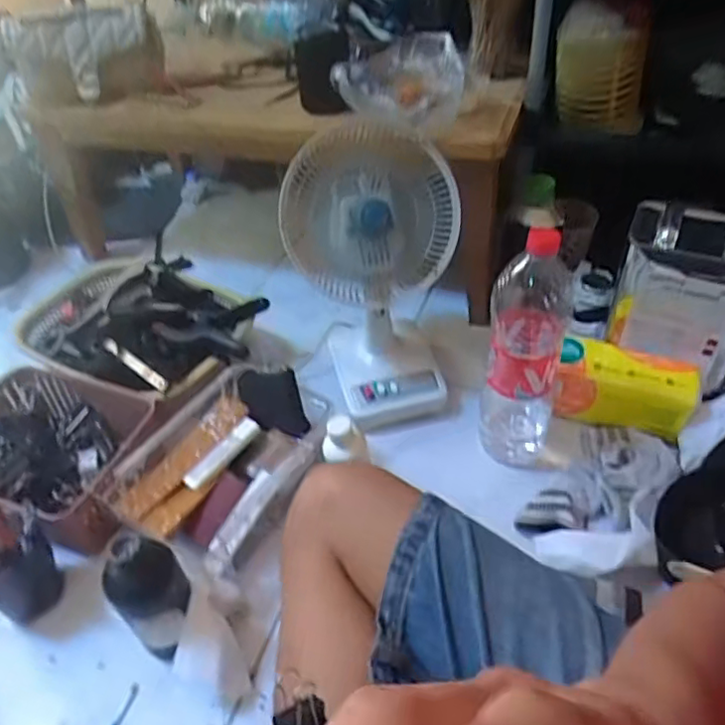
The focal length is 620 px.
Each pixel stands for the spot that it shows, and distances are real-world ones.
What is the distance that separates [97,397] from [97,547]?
20.9 centimetres

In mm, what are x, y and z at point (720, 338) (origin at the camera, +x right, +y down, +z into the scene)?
(446, -30, 774)

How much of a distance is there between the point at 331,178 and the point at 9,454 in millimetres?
542

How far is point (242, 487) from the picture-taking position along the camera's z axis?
72.8cm

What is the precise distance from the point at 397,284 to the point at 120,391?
0.39m

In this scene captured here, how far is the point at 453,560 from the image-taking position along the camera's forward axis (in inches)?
19.81

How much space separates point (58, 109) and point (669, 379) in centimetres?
94.2

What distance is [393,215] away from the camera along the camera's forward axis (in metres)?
0.75

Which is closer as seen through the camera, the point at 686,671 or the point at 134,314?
the point at 686,671

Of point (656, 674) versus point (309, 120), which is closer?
point (656, 674)

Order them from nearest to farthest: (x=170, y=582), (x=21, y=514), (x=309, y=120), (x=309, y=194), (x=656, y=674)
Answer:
(x=656, y=674)
(x=170, y=582)
(x=21, y=514)
(x=309, y=194)
(x=309, y=120)

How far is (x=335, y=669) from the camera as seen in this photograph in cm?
52.0

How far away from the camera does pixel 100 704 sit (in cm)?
61.6

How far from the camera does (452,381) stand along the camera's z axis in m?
0.92

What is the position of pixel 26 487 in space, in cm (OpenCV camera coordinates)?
(-41.6, 15.4, 77.0)

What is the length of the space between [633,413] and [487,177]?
37.7cm

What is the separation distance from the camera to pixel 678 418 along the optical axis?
75.7 cm

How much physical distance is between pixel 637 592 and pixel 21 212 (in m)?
1.11

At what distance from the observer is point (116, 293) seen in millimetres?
938

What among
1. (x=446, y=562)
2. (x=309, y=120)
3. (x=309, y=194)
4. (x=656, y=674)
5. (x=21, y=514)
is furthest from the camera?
(x=309, y=120)

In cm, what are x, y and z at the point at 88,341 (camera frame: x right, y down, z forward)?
(-39.0, -3.0, 88.7)

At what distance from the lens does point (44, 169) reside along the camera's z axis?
1.07 m

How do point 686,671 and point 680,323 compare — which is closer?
point 686,671
